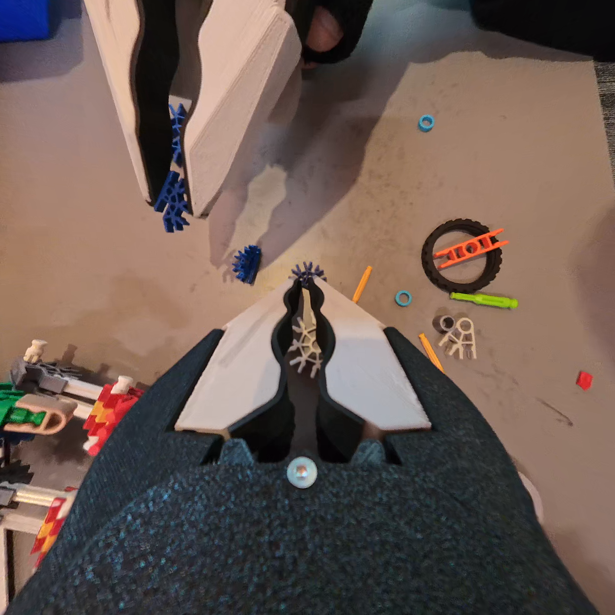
At what distance from the camera does the white snowflake connector seen at column 305, row 346 appear?
a. 5 centimeters
b. 3 centimeters
c. 15 centimeters
d. 9 centimeters
c. 15 centimeters
Straight-line distance, the white snowflake connector seen at column 305, row 346 to pixel column 98, row 158?
a. 39 centimeters
b. 18 centimeters
c. 26 centimeters
b. 18 centimeters
Find the distance between the blue connector seen at column 173, row 201 and the camera.
a. 10 centimeters
b. 14 centimeters
c. 5 centimeters
d. 7 centimeters
a. 10 centimeters
The green rod seen at column 482, row 299 to the blue connector seen at column 173, row 201, how far?
a. 17 centimeters
b. 35 centimeters
c. 8 centimeters
a. 17 centimeters
In this image, is the green rod seen at column 482, row 299 over 8 centimeters away from the camera?
a. No
b. Yes
b. Yes
How far into the scene is pixel column 24, row 525, counting from the camera?
a. 12 centimeters
b. 17 centimeters
c. 25 centimeters
a. 12 centimeters
What's the depth to pixel column 148, row 170?
a. 9 centimeters
b. 5 centimeters
c. 17 centimeters
a. 9 centimeters
How far does pixel column 404, row 311 lie from the point of view of this shot?
a. 16 centimeters
b. 33 centimeters
a. 16 centimeters
